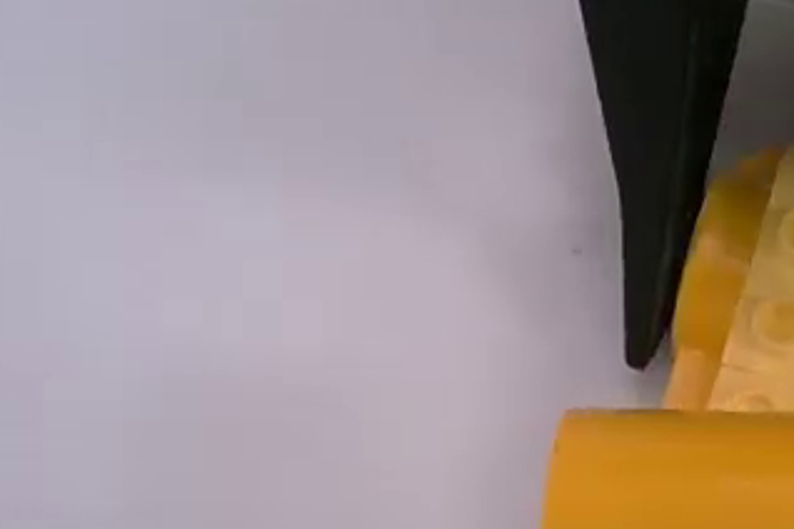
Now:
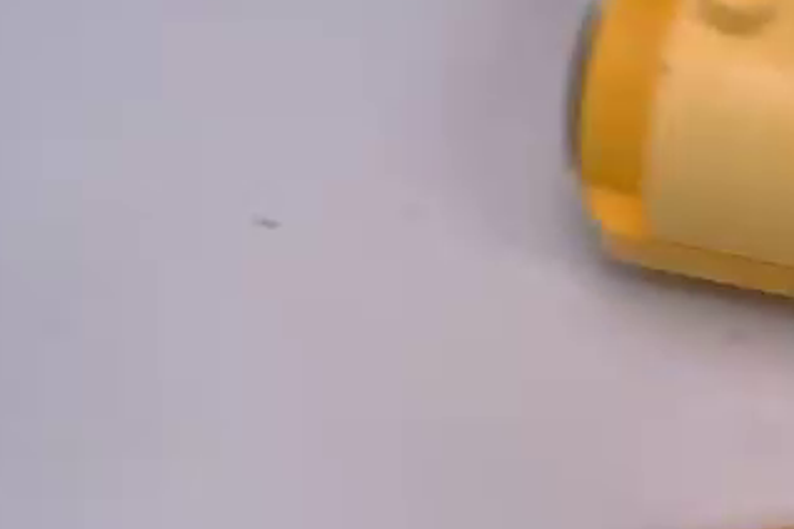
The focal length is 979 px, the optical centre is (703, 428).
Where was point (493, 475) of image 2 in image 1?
out of view
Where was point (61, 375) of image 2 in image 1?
out of view
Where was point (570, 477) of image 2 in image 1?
out of view
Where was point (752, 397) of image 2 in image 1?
out of view
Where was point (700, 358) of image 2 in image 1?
out of view
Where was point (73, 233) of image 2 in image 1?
out of view
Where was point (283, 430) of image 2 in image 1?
out of view
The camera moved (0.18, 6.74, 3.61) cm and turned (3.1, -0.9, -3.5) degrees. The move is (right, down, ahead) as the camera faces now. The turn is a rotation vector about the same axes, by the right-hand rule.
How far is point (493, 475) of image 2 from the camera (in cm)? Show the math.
Match in image 1: out of view, so can't triangulate
Depth by eye ≈ 14.1 cm
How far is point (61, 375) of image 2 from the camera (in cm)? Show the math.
Match in image 1: out of view, so can't triangulate
Depth by eye ≈ 14.6 cm
